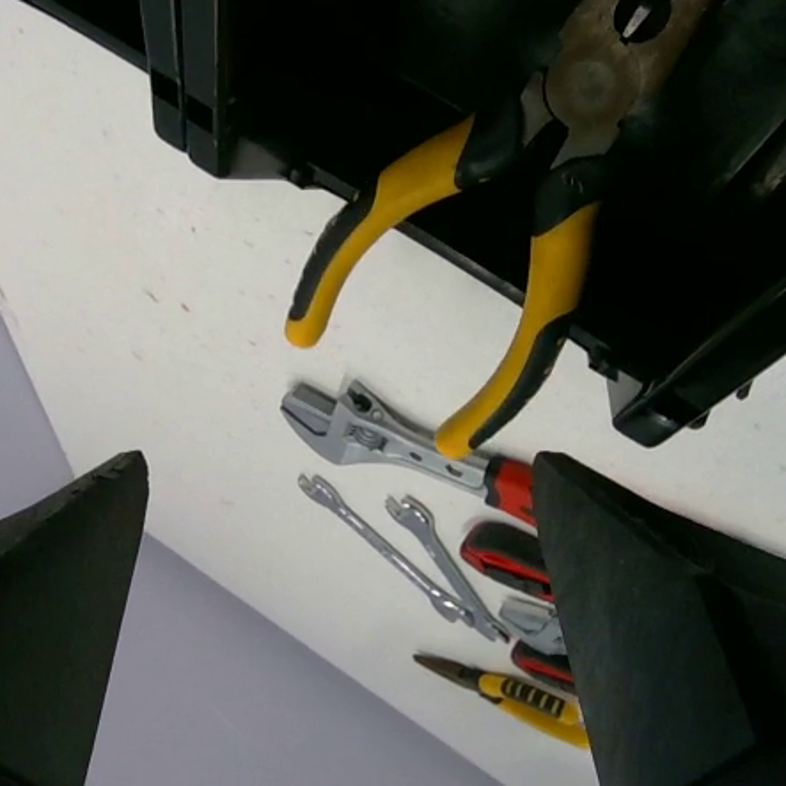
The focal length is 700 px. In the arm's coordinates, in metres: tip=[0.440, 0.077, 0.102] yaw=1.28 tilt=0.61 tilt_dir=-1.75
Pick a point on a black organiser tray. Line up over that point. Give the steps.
Black organiser tray: pixel (196, 59)
Where the gripper would land: (487, 283)
Offset right in the picture ~ -0.054 m
Offset up in the picture ~ 0.062 m
Picture right, in the arm's axes = (cos(yaw), sin(yaw)) = (cos(1.28), sin(1.28)) = (0.287, 0.958)
Picture up, in the arm's axes = (-sin(yaw), cos(yaw)) = (-0.958, 0.287)
Move = offset right * picture right + offset up * picture up = -0.054 * (0.287, 0.958) + 0.062 * (-0.958, 0.287) = (-0.075, -0.034) m
Target = tip + move = (0.440, 0.077) + (-0.075, -0.034) = (0.365, 0.043) m
Length of the move = sqrt((-0.075)**2 + (-0.034)**2) = 0.082 m
Already lined up (within 0.02 m)? 0.082 >= 0.02, so no
